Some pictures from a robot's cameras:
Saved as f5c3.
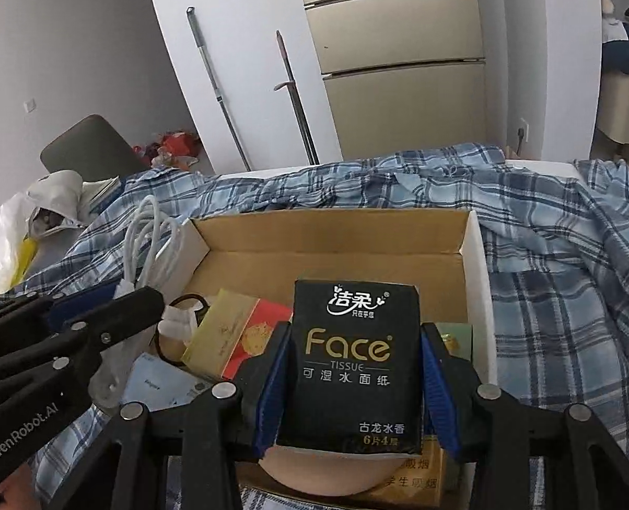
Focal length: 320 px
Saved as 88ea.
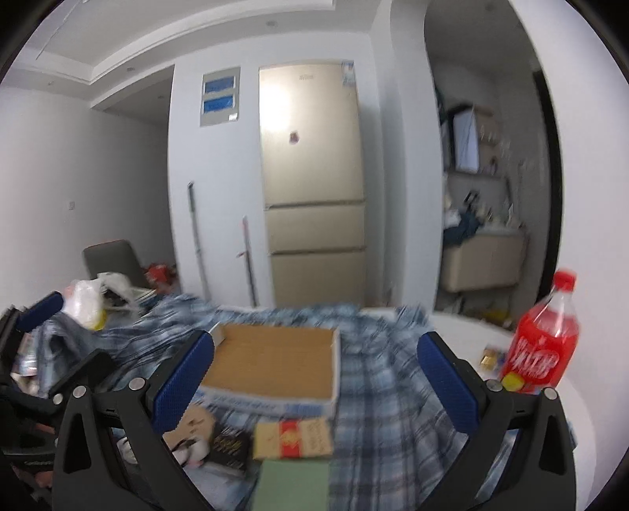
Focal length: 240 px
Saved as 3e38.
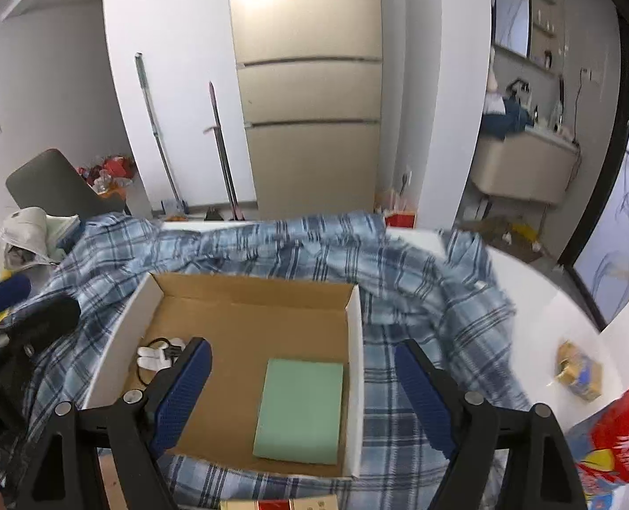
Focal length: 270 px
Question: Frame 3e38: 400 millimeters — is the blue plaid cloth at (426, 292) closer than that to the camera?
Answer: yes

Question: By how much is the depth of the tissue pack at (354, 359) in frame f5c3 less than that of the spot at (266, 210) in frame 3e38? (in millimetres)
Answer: 1098

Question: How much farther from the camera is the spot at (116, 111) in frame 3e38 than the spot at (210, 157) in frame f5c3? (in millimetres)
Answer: 442

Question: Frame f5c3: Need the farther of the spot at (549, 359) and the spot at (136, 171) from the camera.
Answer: spot at (136, 171)

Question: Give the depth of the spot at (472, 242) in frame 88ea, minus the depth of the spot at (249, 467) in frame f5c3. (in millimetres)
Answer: 1115

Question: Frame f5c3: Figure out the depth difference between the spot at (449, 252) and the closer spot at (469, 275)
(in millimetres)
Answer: 34

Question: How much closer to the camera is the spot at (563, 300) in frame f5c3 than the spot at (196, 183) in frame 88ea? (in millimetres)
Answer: 1483

